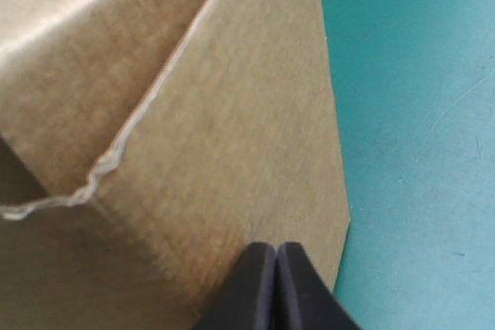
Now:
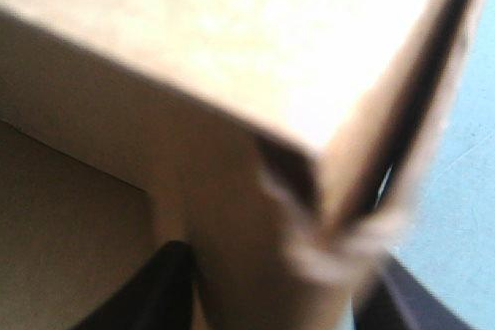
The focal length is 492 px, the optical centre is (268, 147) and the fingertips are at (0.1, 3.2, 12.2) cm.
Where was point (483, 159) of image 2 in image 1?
[492, 89]
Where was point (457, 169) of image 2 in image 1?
[464, 103]
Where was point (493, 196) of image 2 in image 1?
out of view
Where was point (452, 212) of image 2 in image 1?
[456, 143]
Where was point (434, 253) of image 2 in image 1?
[436, 182]
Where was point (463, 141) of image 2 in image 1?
[472, 75]
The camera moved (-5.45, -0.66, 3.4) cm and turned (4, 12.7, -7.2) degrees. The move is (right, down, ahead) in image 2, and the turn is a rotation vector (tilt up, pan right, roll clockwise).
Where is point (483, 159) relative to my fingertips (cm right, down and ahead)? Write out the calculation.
Match in image 1: (492, 89)
Lens distortion: small
With the camera's turn undone = (492, 89) rotated by (-4, -12.7, 7.2) degrees = (373, 146)
Parallax in x = 373 - 483 = -110 px
Pixels from centre = 373 - 268 = 105 px
Depth = (focal length * move right - pixels from centre * move ahead) / parallax = (492 * (-5.45) - 105 * 3.4) / (-110) = (-2681.4 - 357) / (-110) = -3038.4 / (-110) = 27.6 cm
Right of the camera ~ 11.9 cm
Down from the camera ~ 0.6 cm
From the fingertips = (right, down, depth) - fingertips = (11.9, 0.6, 27.6) - (0.1, 3.2, 12.2) = (11.8, -2.6, 15.4) cm
Between the fingers? no
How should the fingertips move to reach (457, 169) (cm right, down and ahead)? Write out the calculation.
Match in image 1: (464, 103)
Lens distortion: small
With the camera's turn undone = (464, 103) rotated by (-4, -12.7, 7.2) degrees = (348, 156)
Parallax in x = 348 - 457 = -109 px
Pixels from centre = 348 - 268 = 80 px
Depth = (focal length * move right - pixels from centre * move ahead) / parallax = (492 * (-5.45) - 80 * 3.4) / (-109) = (-2681.4 - 272) / (-109) = -2953.4 / (-109) = 27.1 cm
Right of the camera = (x - centre x) * depth / focal length = (457 - 268) * 27.1 / 492 = 10.4 cm
Down from the camera = (y - centre y) * depth / focal length = (169 - 147) * 27.1 / 492 = 1.2 cm
From the fingertips = (right, down, depth) - fingertips = (10.4, 1.2, 27.1) - (0.1, 3.2, 12.2) = (10.3, -2.0, 14.9) cm
Between the fingers? no
